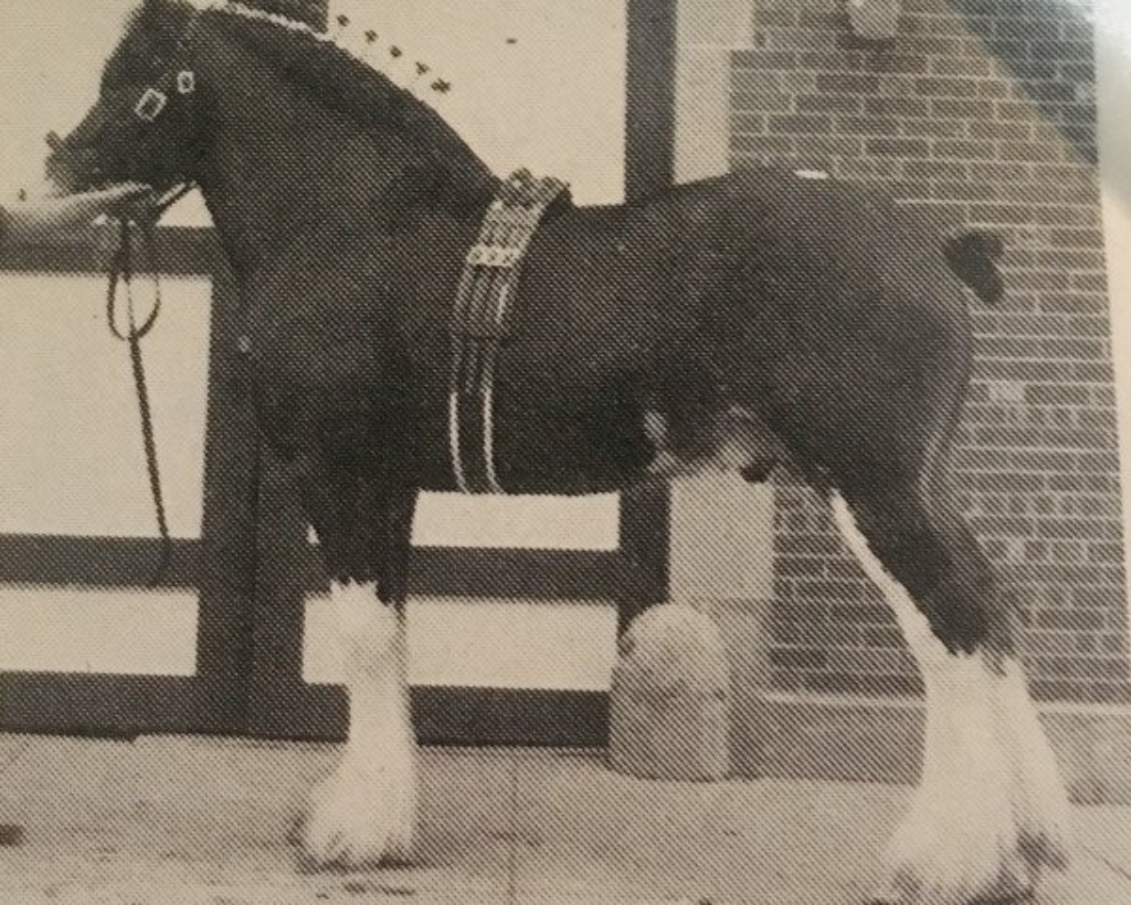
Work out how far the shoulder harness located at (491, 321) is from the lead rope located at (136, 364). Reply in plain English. The distance separating the shoulder harness located at (491, 321) and the lead rope located at (136, 364) is roughly 3.7 feet.
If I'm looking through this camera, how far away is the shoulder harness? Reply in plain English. The estimated depth of the shoulder harness from the camera is 14.2 feet.
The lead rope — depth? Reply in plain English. The distance from the camera to the lead rope is 16.1 feet.
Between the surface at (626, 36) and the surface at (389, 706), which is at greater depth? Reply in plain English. Between the surface at (626, 36) and the surface at (389, 706), the greater distance from the camera belongs to the surface at (626, 36).
